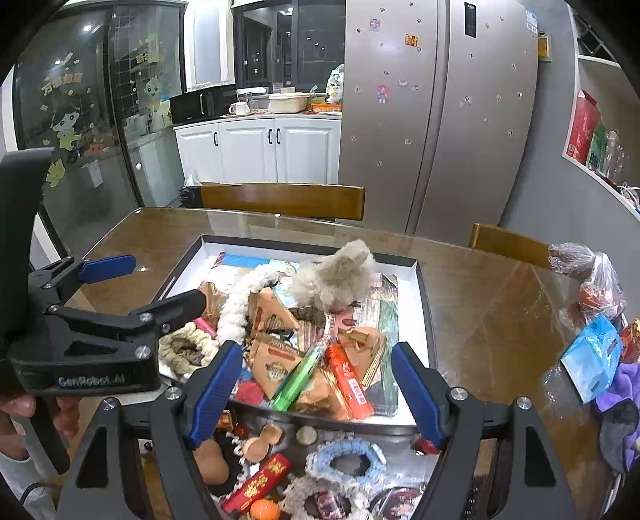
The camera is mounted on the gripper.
> For the spot at (144, 343) and the spot at (393, 291), which is farther from the camera? Reply in plain English.
It's the spot at (393, 291).
> If I'm looking through this camera, how far away is the spot at (435, 299)? Give it in inches. Roughly is fine. Reply in plain English.
Maybe 12 in.
> Assess if the spot at (471, 271) is at a larger distance from the camera than the spot at (281, 175).
Nope.
> Give the depth of the spot at (437, 223) relative to the camera. Give it in inches. Roughly is fine. Reply in plain English.
Somewhere near 45 in.
> In this picture, how far from the camera is the spot at (197, 227)? Give it in inches. Roughly is fine. Reply in plain English.
It's roughly 17 in from the lens.
> Work out how far the spot at (437, 223) is from the spot at (144, 343). Give it in inches. Roughly is fine. Reply in plain English.
Just about 52 in.
> what's the real distance the spot at (393, 291) to the spot at (435, 299)
Give it in inches. Roughly is fine. Reply in plain English.
They're about 3 in apart.
